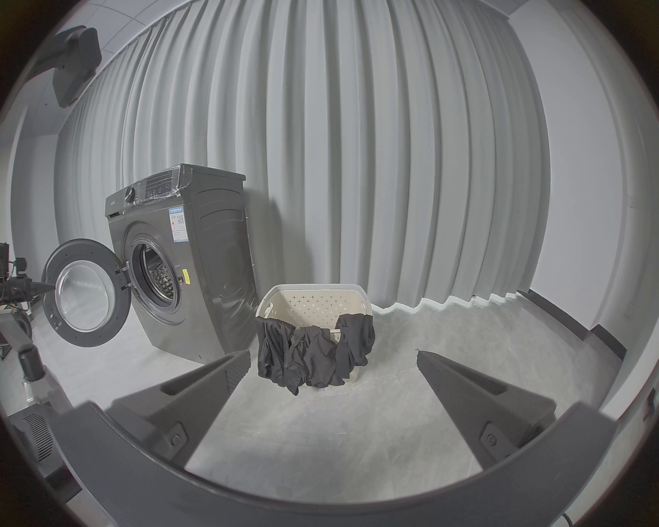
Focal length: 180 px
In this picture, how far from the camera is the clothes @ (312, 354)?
50.1 centimeters
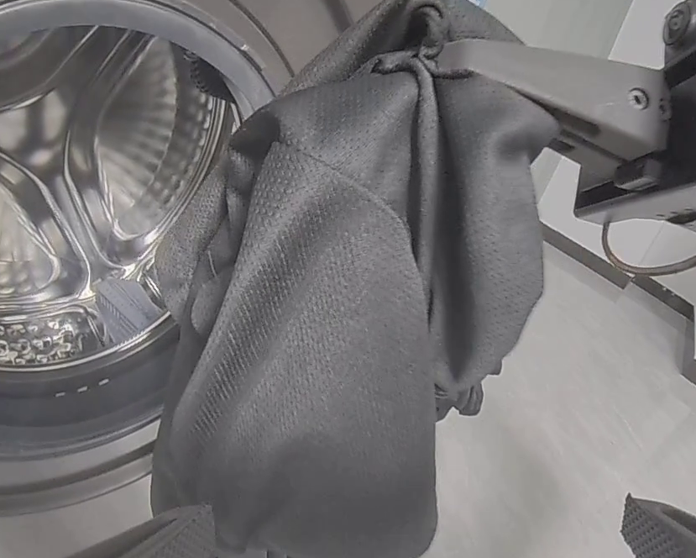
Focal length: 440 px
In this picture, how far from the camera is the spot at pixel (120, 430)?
33.6 centimeters
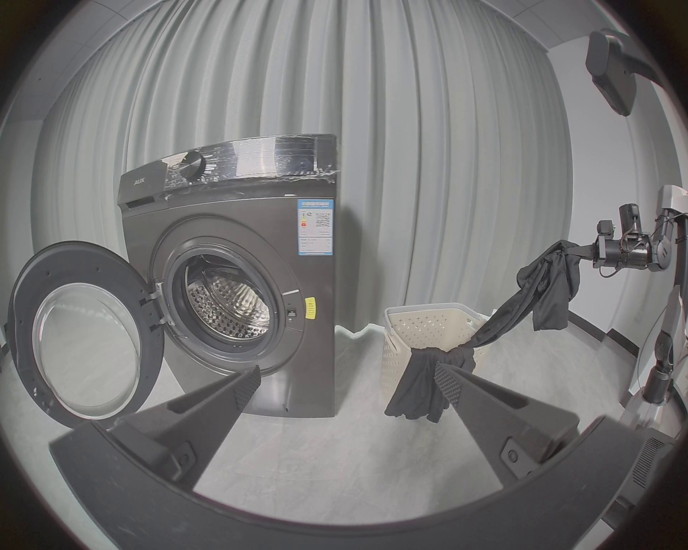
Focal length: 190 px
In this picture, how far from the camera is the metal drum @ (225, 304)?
65.3 centimeters
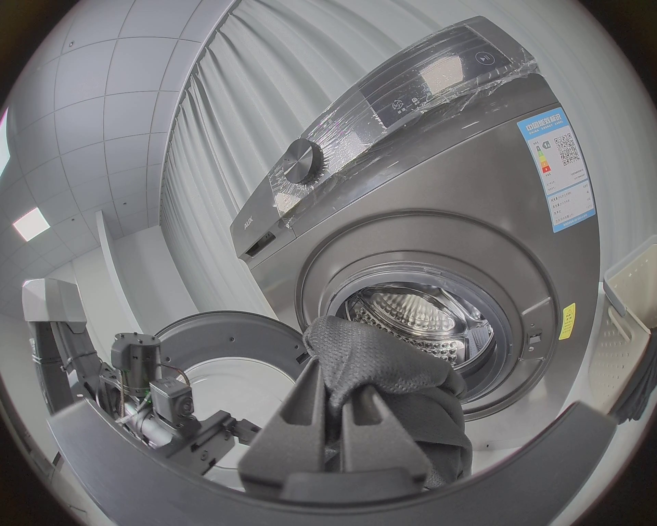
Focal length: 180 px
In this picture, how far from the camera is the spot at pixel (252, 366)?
29.5 centimeters
